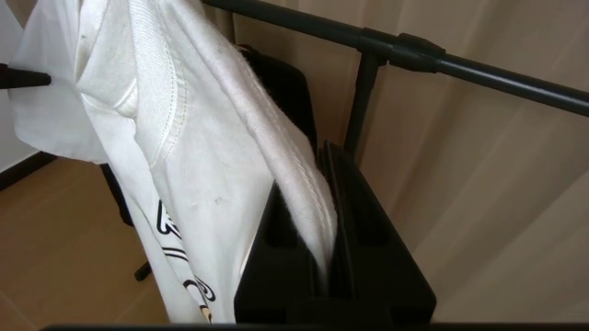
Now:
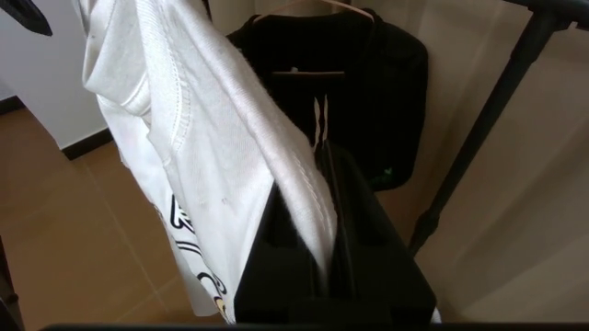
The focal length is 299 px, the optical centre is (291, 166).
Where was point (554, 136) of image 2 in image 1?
[414, 137]
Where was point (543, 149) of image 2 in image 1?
[410, 148]
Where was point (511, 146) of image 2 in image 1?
[388, 149]
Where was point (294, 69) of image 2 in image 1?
hidden
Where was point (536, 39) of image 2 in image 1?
[368, 73]
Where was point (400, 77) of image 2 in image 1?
[288, 102]
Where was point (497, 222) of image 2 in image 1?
[393, 214]
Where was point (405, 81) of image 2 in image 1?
[293, 104]
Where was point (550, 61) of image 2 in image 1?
[397, 79]
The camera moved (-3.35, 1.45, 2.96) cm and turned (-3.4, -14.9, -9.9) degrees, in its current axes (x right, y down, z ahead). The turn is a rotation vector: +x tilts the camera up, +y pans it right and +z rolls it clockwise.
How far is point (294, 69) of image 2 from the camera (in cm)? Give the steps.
Match in image 1: hidden, so can't triangulate
Depth ≈ 64.9 cm
